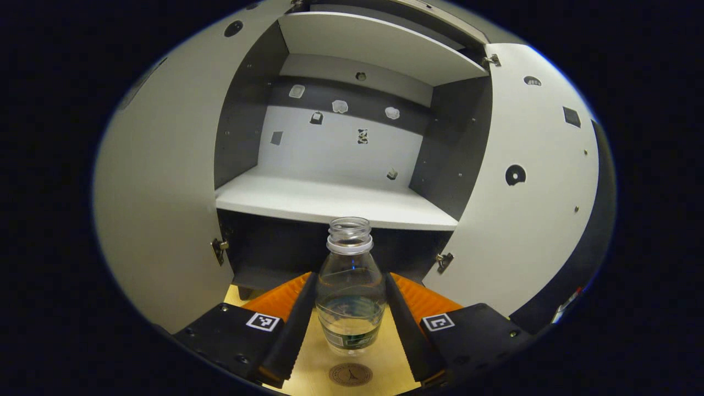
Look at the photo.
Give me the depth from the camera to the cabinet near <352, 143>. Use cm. The cabinet near <352, 143> sits about 47.5 cm away.
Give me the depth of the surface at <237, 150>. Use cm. The surface at <237, 150> sits about 29.5 cm away.
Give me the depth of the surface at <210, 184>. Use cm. The surface at <210, 184> sits about 18.5 cm away.
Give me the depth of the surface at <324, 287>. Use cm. The surface at <324, 287> sits about 11.9 cm away.
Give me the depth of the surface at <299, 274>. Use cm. The surface at <299, 274> sits about 33.0 cm away.
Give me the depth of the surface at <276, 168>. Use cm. The surface at <276, 168> sits about 45.5 cm away.
